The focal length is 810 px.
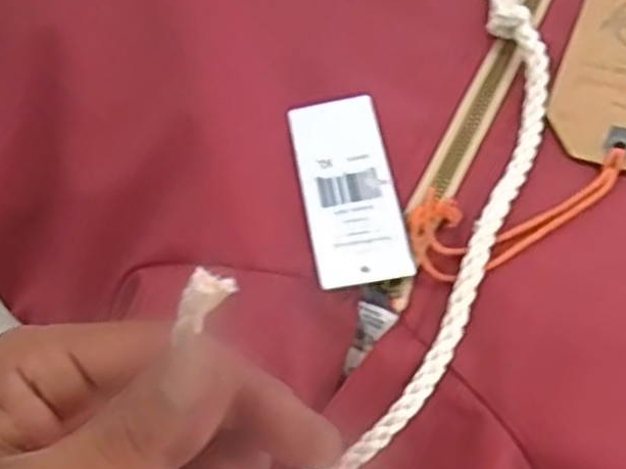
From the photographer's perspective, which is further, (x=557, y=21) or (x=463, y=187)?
(x=557, y=21)

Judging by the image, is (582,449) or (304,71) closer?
(582,449)

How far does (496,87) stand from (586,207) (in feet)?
0.210

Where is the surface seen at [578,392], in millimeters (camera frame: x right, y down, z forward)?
(85, 52, 274)

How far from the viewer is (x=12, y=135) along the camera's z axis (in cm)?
30.2

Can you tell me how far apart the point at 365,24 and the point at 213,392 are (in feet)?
0.683

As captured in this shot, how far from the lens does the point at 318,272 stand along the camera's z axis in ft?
0.935

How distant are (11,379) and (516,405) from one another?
0.540 ft

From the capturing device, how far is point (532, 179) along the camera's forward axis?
30.6 centimetres

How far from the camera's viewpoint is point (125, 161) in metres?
0.297

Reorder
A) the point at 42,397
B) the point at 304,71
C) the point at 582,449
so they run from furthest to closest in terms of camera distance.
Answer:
the point at 304,71 > the point at 582,449 > the point at 42,397

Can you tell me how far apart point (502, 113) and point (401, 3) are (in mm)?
65

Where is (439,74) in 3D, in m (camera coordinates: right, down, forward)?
(0.050, -0.064, 0.337)

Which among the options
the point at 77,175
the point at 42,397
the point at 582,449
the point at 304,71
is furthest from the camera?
the point at 304,71

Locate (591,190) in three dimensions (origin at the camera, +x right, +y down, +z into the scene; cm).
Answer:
(9.8, -1.5, 30.4)

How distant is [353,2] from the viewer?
1.126 ft

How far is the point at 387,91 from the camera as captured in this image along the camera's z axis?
1.083ft

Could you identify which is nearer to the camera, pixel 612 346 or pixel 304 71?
pixel 612 346

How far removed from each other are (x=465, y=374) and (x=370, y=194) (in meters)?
0.072

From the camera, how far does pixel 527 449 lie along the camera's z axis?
273mm

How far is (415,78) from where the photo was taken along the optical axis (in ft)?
1.101

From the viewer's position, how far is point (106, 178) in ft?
0.970
